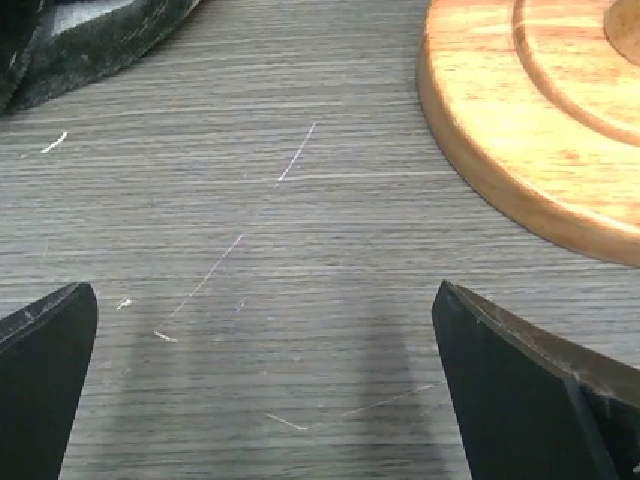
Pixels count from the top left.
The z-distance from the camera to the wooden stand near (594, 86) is 19.7 centimeters.
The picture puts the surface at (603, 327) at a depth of 19.3 centimeters.
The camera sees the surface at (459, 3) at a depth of 21.9 centimeters.
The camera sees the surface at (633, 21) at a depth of 19.7 centimeters.
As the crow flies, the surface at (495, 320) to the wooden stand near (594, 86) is 11.6 centimeters.
